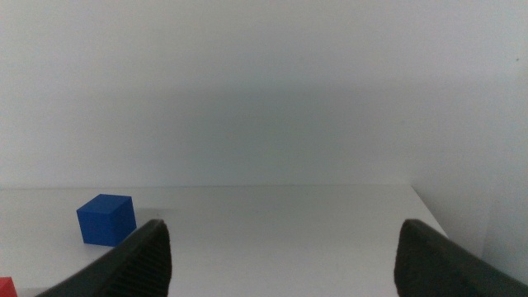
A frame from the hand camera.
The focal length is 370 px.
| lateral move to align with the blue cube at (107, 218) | 21 centimetres to the left |
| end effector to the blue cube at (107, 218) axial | 32 centimetres |
